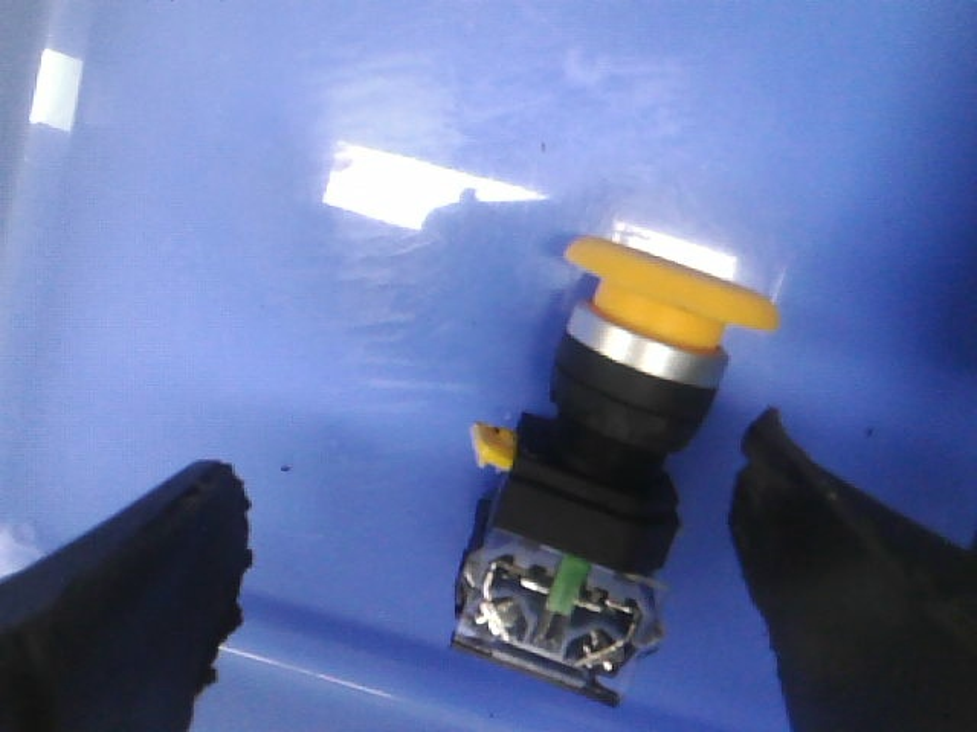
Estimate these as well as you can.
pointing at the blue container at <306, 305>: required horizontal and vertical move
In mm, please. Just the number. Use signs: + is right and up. (-38, +22)
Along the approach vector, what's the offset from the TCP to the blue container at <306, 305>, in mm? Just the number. 55
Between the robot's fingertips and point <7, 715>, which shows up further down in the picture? point <7, 715>
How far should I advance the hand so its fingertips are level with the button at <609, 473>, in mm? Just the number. 20
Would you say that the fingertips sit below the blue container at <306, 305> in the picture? yes
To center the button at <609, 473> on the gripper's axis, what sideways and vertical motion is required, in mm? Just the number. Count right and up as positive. (+22, +1)
